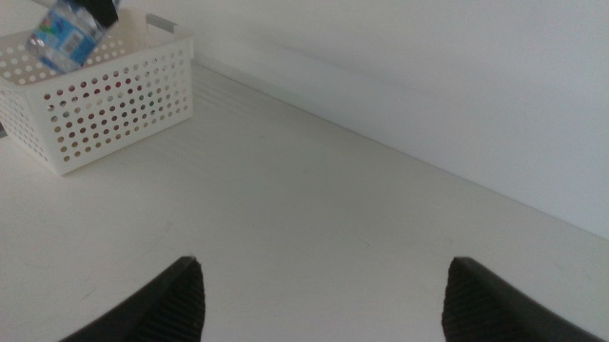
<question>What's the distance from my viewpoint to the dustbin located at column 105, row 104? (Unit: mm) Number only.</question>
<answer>588</answer>
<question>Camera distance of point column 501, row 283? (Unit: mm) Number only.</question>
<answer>99</answer>
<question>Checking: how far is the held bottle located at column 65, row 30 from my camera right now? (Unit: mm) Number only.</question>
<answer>512</answer>
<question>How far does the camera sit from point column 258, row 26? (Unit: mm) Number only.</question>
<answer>753</answer>
